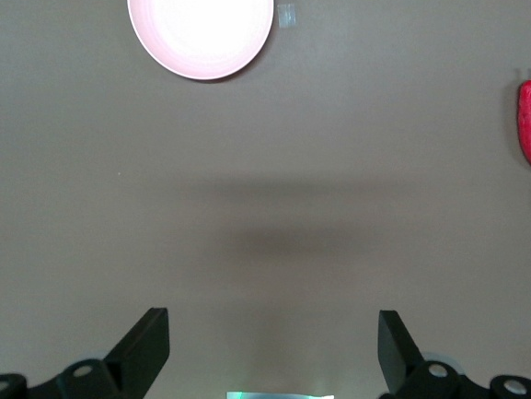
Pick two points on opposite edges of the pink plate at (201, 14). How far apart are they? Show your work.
True size ≈ 19.2 cm
Edges: (130, 18), (272, 18)
Apparent size = 272 − 130 = 142 px
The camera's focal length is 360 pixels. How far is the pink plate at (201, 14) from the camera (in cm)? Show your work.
Distance = focal length × true size ÷ apparent size = 360 × 19.2 ÷ 142 = 48.7 cm
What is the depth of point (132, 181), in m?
0.56
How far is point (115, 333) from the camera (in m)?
0.62
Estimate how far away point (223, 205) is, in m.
0.56
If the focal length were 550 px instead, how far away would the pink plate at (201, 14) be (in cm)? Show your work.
Distance = focal length × true size ÷ apparent size = 550 × 19.2 ÷ 142 = 74.4 cm
